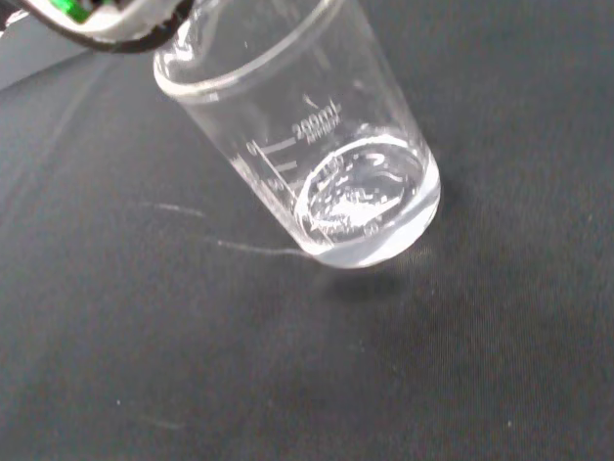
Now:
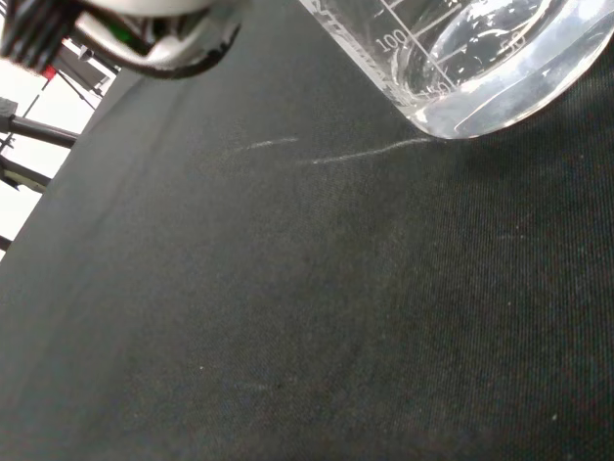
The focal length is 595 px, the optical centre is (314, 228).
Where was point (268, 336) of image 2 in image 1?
[178, 386]
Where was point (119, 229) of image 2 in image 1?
[13, 246]
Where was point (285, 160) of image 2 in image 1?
[191, 230]
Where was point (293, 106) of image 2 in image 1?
[199, 179]
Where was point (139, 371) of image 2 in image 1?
[53, 395]
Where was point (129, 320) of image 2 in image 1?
[36, 345]
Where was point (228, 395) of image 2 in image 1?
[144, 429]
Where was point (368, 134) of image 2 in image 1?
[264, 233]
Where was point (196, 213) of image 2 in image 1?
[102, 255]
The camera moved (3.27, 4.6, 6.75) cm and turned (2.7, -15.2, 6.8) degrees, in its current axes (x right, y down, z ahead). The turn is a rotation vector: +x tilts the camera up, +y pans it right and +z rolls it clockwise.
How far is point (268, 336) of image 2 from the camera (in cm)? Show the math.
In image 1: (178, 386)
Lens distortion: small
With the camera's turn undone = (178, 386) rotated by (-2.7, 15.2, -6.8) degrees = (358, 419)
Shift in x = 358 - 268 = 90 px
Pixels from centre = 358 - 314 = 44 px
Depth = (focal length * move right - pixels from centre * move ahead) / shift = (595 * 3.27 - 44 * 6.75) / 90 = (1945.65 - 297) / 90 = 1648.65 / 90 = 18.3 cm
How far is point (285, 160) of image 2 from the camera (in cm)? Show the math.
In image 1: (191, 230)
Lens distortion: small
With the camera's turn undone = (191, 230) rotated by (-2.7, 15.2, -6.8) degrees = (353, 263)
Shift in y = 263 - 160 = 103 px
Pixels from centre = 263 - 228 = 35 px
Depth = (focal length * move down - pixels from centre * move ahead) / shift = (595 * 4.6 - 35 * 6.75) / 103 = (2737 - 236.25) / 103 = 2500.75 / 103 = 24.3 cm
